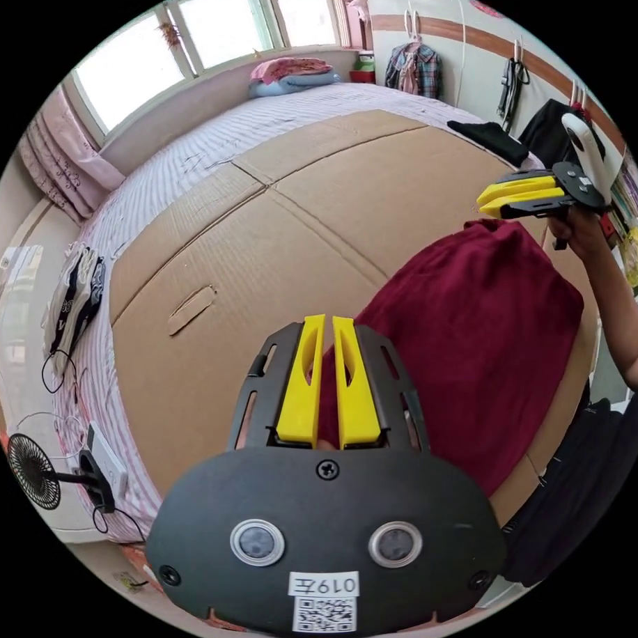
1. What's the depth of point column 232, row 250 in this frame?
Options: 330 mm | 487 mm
487 mm
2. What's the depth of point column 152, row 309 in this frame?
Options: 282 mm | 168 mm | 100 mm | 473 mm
473 mm
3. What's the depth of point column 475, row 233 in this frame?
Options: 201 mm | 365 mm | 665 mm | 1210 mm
365 mm
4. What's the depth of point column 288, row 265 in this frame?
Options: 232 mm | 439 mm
439 mm
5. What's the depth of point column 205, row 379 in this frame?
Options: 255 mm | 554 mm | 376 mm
376 mm
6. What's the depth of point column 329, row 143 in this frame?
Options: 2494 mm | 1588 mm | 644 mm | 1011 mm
644 mm
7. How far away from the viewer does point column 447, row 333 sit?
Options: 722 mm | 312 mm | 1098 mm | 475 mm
312 mm
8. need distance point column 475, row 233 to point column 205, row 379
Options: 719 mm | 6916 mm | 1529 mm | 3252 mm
719 mm
